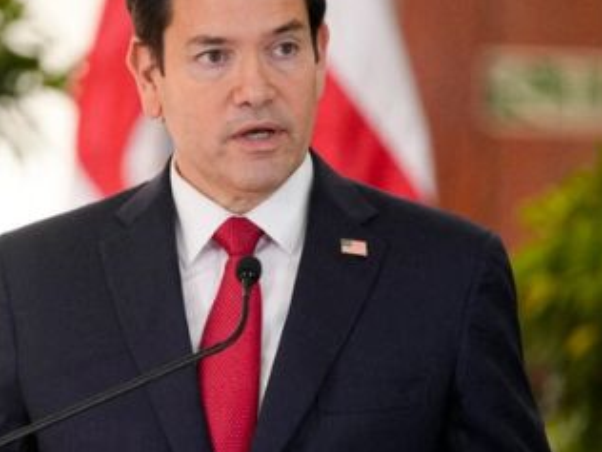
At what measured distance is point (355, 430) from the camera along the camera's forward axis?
4.71m

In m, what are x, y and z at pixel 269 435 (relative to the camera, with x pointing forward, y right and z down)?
(4.64, -0.03, 0.22)

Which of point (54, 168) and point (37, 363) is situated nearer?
point (37, 363)

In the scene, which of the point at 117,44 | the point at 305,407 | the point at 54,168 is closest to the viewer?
the point at 305,407

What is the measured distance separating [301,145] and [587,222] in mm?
3798

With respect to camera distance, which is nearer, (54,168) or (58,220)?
(58,220)

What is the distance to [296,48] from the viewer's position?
4.89 meters

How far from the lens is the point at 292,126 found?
485cm

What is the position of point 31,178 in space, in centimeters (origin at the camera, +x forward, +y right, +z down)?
(1108, -68, -12)

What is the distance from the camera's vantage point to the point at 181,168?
506 centimetres

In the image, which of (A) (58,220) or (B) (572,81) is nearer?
(A) (58,220)

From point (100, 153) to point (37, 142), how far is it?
1.64 m

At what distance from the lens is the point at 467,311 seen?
4.86 meters

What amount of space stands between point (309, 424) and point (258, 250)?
0.33m

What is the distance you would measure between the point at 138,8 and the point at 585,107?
672 centimetres

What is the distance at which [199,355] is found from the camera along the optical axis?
411 cm

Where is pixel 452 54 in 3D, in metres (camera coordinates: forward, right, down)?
(11.70, 0.40, -0.45)

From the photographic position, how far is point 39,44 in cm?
870

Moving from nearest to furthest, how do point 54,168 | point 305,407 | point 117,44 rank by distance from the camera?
point 305,407, point 117,44, point 54,168

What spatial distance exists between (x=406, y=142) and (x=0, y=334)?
10.3 ft

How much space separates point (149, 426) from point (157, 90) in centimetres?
51

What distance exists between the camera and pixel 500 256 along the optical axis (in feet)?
16.3

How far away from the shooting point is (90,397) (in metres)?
4.46
